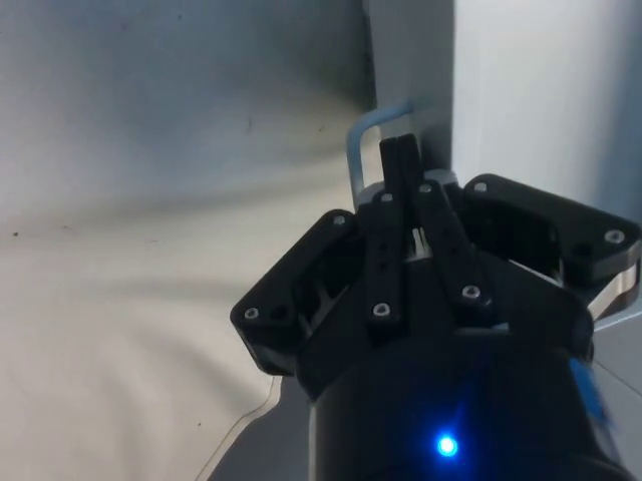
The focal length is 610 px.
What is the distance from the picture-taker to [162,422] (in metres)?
0.64

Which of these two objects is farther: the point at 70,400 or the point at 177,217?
the point at 70,400

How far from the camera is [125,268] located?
50.6 centimetres

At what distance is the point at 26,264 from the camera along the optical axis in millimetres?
452

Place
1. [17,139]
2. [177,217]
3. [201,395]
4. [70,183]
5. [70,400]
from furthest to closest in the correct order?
1. [201,395]
2. [70,400]
3. [177,217]
4. [70,183]
5. [17,139]

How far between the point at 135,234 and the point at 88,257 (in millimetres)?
39

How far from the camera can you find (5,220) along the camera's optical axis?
0.42m

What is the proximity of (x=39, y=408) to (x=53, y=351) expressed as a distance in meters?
0.06

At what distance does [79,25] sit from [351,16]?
219mm

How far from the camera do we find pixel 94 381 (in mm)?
553

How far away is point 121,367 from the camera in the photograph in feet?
1.85

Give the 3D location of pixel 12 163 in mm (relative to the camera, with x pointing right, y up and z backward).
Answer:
(-206, 58, -408)

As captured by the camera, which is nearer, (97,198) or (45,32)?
(45,32)

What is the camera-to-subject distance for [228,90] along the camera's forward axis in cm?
47.4

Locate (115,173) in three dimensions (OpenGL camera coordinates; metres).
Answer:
(-0.154, 0.057, -0.455)

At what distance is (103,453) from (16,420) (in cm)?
11.4

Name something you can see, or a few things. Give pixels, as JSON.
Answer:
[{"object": "handle", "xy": [354, 153]}]

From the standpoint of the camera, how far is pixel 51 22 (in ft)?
1.23
